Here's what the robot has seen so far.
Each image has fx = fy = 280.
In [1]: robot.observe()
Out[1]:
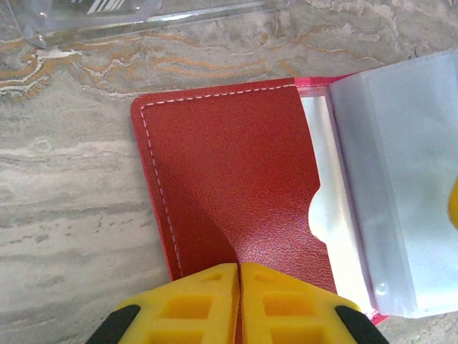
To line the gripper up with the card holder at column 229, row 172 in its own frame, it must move 3 centimeters up.
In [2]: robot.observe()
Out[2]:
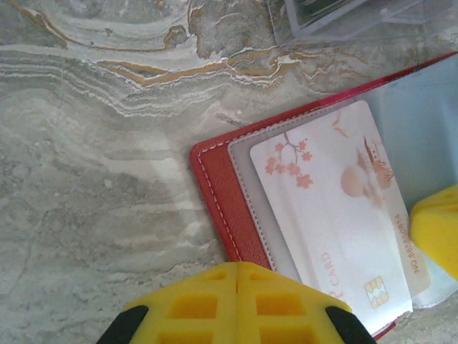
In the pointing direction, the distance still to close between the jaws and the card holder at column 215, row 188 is 2 centimeters.
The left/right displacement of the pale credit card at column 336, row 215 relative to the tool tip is 4 centimeters right.
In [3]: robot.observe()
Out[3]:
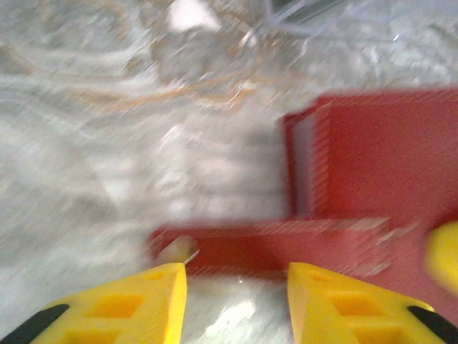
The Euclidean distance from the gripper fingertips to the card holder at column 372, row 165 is 6 centimeters.
